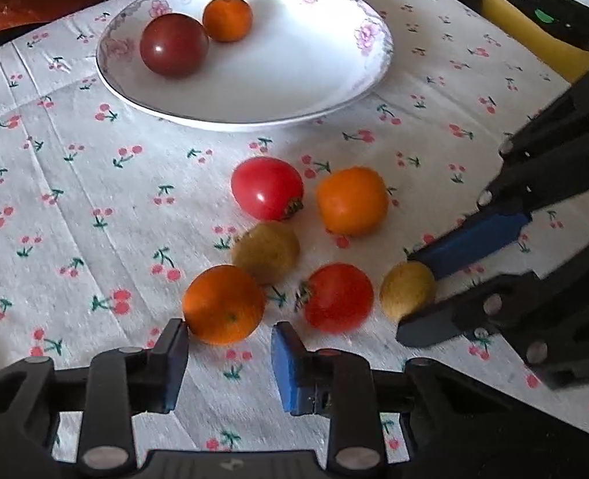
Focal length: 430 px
How far is point (210, 86) from me, looking through this camera?
Answer: about 245 mm
Looking at this photo, what's the depth of point (397, 326)?
Answer: about 165 mm
What's the camera depth reading for point (40, 53)?
Answer: about 253 mm
I want to know how far point (140, 444) is from the camera.
Answer: about 139 mm
